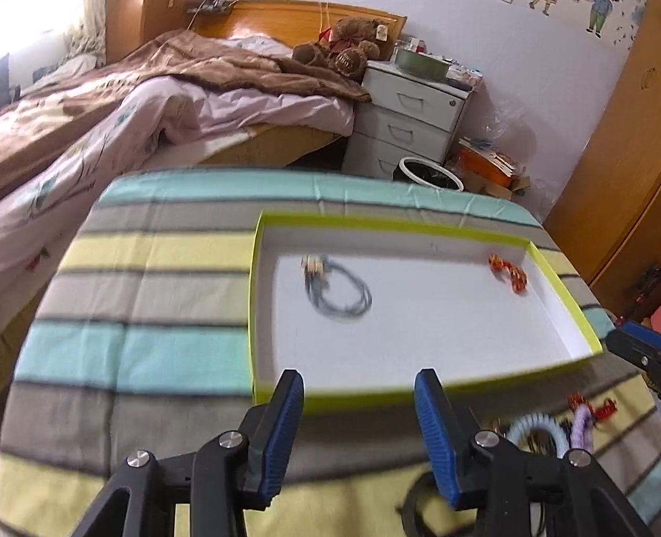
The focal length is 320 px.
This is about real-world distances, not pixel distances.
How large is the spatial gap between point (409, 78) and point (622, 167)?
82.8 centimetres

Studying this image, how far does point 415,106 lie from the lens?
1.059m

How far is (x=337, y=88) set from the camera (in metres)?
1.039

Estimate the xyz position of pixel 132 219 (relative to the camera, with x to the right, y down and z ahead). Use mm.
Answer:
(-193, -51, 268)

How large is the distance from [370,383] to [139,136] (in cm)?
58.4

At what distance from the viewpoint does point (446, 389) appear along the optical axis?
16.5cm

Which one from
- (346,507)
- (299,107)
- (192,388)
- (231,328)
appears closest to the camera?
(346,507)

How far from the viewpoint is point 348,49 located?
1.012 metres

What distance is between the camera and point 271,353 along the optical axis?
19.3 centimetres

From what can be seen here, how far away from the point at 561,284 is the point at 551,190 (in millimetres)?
1476

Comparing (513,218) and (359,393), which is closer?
(359,393)

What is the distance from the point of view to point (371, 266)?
268 mm

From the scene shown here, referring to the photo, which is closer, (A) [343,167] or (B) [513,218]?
(B) [513,218]

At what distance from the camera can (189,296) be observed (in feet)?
0.708

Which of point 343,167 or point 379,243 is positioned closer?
point 379,243

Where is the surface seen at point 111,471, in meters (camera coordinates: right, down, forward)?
(-0.121, 0.103, 0.116)

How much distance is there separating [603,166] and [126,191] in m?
1.447

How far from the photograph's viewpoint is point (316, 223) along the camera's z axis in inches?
10.32

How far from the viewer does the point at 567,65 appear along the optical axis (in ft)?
3.157

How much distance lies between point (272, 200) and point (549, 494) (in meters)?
0.317

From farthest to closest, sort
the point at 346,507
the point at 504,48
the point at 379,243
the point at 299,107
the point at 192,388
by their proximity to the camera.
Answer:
the point at 504,48 → the point at 299,107 → the point at 379,243 → the point at 192,388 → the point at 346,507

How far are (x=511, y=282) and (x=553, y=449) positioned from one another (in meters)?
0.180

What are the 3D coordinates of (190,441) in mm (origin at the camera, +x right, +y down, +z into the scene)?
(-78, 90, 143)
